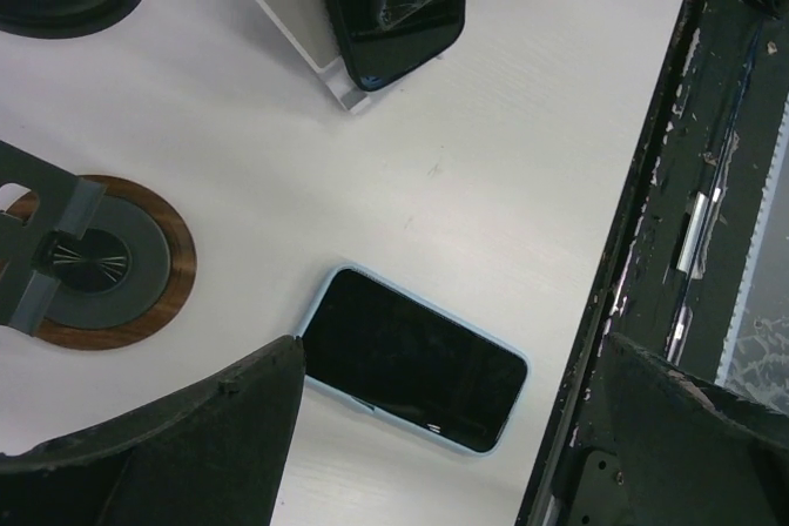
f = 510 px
how far is the hand from the black phone seen at <399, 358> at the finger tips 17.3 cm, roughly.
What is the remaining forward travel for the fingers to reach the round wooden-based stand seen at <122, 269>? The round wooden-based stand seen at <122, 269>: 9.5 cm.
Is the round wooden-based stand seen at <122, 269> to the gripper's left or to its right? Pretty sure it's left.
